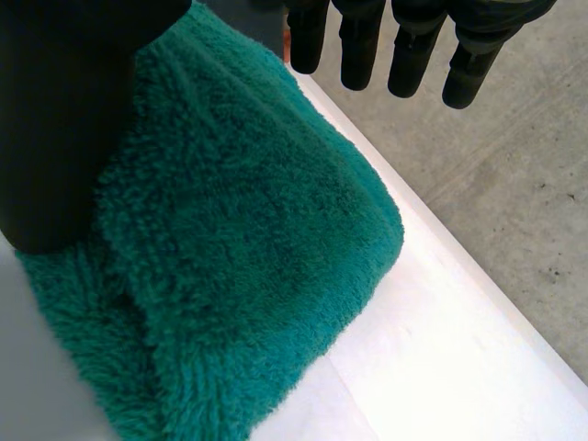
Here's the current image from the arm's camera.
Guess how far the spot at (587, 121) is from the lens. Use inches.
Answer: 20.9 in
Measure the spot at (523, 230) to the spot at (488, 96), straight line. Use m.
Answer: 0.230 m
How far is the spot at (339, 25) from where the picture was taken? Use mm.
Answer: 778 mm
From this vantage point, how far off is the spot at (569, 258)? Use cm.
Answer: 53.6 cm
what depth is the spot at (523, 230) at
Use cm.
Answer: 57.1 cm
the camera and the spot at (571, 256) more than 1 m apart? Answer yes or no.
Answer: no
